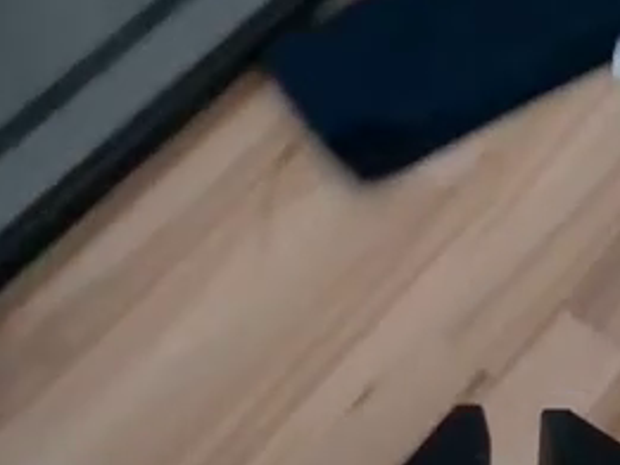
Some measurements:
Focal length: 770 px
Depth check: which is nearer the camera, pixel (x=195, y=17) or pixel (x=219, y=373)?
pixel (x=219, y=373)
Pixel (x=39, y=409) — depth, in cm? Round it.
43
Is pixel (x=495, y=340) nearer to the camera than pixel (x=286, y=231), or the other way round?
pixel (x=495, y=340)
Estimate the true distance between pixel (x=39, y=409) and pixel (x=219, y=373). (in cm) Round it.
10
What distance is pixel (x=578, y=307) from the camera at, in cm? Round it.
38
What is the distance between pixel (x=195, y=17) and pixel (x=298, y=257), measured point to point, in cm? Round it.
147
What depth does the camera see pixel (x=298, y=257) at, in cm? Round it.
44
